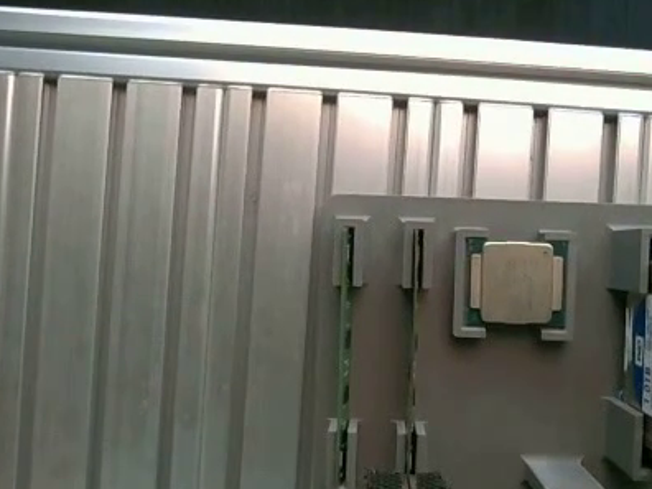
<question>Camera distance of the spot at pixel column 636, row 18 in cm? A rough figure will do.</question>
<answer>119 cm</answer>
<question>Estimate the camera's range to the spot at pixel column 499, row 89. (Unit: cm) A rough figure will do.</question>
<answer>36 cm</answer>
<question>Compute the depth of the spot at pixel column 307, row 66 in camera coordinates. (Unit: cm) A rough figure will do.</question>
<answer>37 cm</answer>
